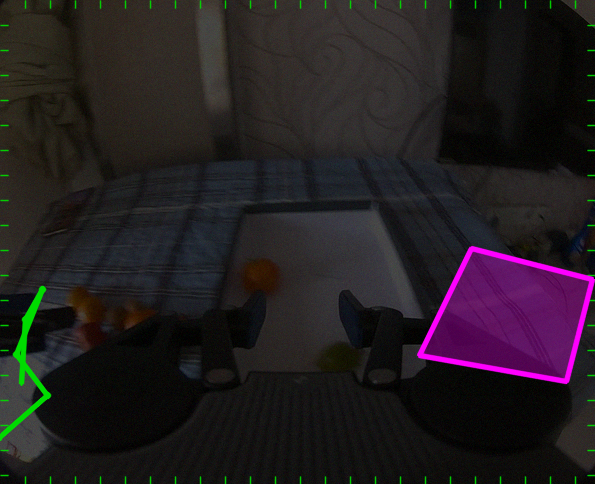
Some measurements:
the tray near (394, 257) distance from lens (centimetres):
27.4
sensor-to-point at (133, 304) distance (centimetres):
23.7
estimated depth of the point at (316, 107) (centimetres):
57.1
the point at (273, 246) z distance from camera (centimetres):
32.7
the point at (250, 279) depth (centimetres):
25.2
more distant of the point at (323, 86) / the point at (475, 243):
point at (323, 86)
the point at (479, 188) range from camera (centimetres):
69.3
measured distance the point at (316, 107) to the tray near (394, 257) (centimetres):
42.8
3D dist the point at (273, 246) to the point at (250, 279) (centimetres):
8.1
